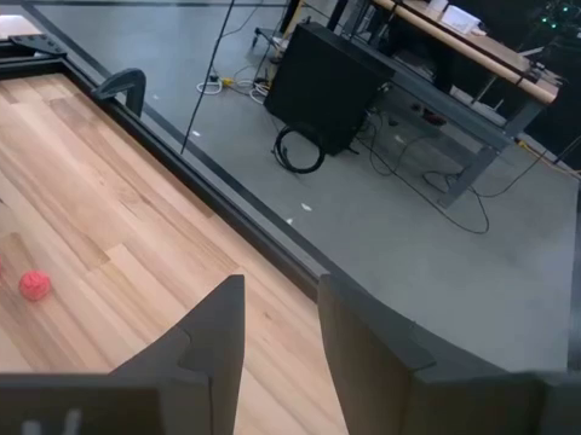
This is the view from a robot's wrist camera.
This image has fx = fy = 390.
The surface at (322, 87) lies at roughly 2.3 m from the camera.
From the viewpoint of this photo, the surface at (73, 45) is 2.2 m away.
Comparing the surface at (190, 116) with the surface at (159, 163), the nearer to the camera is the surface at (159, 163).
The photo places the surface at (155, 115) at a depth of 2.1 m.
